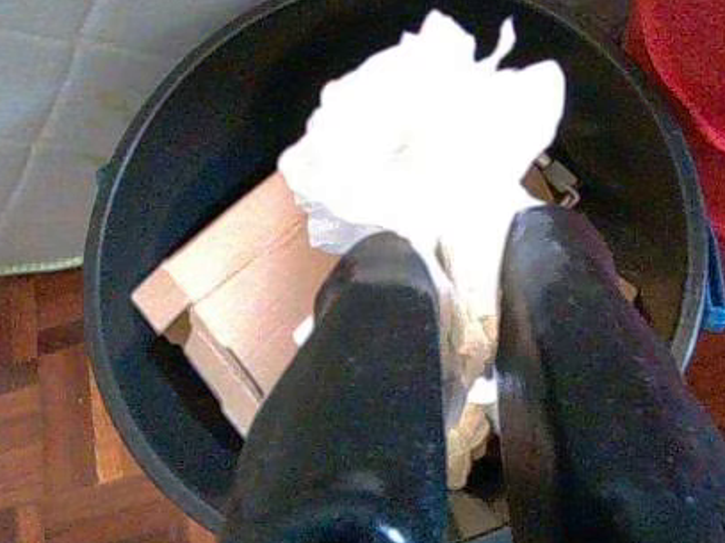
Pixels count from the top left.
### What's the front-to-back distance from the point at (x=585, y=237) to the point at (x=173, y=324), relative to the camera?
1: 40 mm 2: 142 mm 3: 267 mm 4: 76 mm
3: 267 mm

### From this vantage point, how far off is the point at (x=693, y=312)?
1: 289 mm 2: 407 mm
1: 289 mm

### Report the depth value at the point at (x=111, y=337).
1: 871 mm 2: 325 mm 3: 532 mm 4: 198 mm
2: 325 mm

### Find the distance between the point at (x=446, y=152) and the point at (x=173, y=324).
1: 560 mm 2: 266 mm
2: 266 mm

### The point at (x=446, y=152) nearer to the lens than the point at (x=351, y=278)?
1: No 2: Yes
1: No

